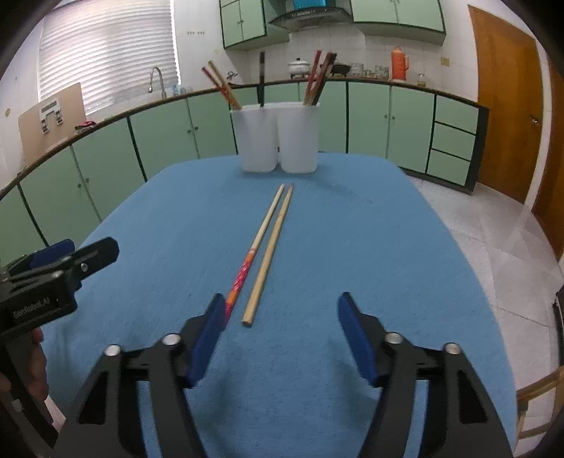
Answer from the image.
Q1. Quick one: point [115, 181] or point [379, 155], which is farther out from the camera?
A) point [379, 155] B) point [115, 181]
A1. A)

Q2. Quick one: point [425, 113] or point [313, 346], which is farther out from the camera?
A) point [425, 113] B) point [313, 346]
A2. A)

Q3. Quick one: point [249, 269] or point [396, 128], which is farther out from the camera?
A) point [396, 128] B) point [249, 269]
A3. A)

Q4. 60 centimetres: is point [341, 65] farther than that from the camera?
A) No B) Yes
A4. B)

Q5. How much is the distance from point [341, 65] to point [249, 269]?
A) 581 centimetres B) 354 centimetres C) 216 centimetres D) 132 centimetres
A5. C)

